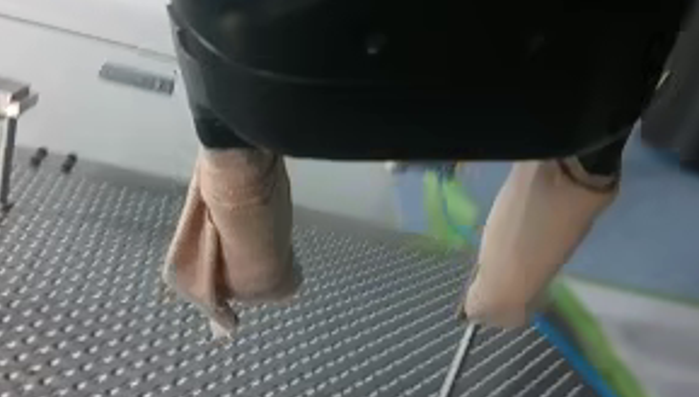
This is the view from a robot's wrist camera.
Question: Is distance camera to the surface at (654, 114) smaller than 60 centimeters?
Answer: nope

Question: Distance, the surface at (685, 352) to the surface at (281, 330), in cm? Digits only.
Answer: 46.4

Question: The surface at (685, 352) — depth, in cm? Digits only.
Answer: 78.7

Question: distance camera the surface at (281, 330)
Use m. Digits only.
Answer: 0.590

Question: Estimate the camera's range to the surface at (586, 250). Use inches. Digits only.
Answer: 39.1

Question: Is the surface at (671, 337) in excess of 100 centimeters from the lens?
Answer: nope

